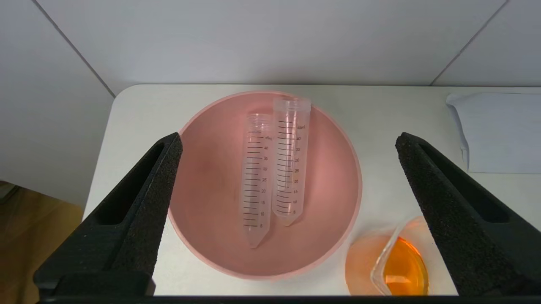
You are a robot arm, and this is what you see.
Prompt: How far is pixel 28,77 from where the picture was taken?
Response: approximately 31.1 cm

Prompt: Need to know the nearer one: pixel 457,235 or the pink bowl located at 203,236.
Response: pixel 457,235

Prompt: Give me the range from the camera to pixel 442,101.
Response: approximately 32.8 cm

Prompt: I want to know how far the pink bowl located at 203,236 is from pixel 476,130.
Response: approximately 31.7 cm

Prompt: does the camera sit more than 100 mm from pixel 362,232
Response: yes

